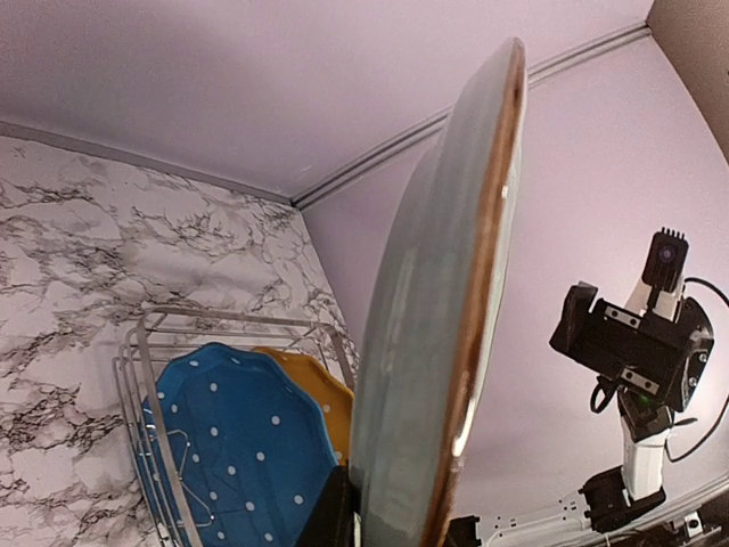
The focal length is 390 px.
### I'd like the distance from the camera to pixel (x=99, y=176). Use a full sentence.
Pixel (x=99, y=176) is at a depth of 380mm.

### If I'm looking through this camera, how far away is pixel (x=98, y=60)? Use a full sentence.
The depth at pixel (x=98, y=60) is 292mm.

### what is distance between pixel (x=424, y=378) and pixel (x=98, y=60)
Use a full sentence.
The Euclidean distance from pixel (x=424, y=378) to pixel (x=98, y=60) measures 455mm.

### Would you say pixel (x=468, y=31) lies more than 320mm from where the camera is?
yes

